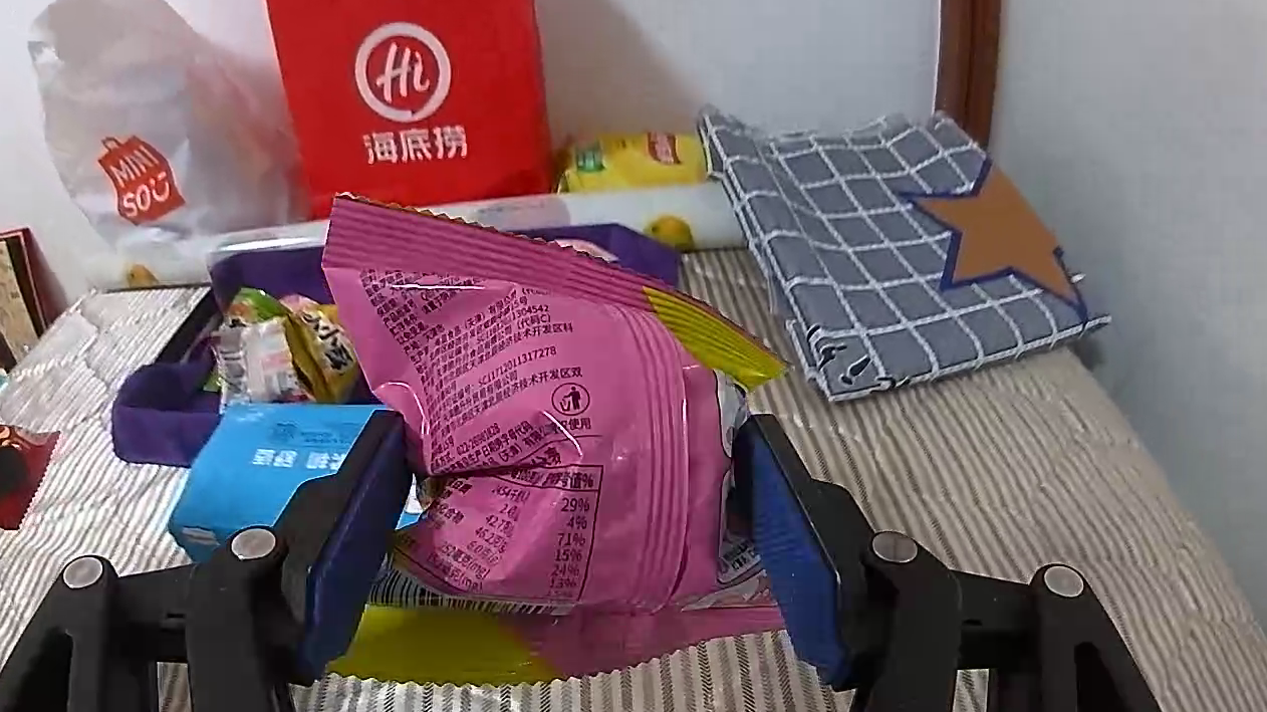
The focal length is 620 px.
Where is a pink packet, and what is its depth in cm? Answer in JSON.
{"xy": [570, 435], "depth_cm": 10.1}
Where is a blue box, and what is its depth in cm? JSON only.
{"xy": [247, 471], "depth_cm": 23.8}
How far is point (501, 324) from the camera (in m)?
0.110
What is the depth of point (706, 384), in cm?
10.9
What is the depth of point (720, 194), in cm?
49.7
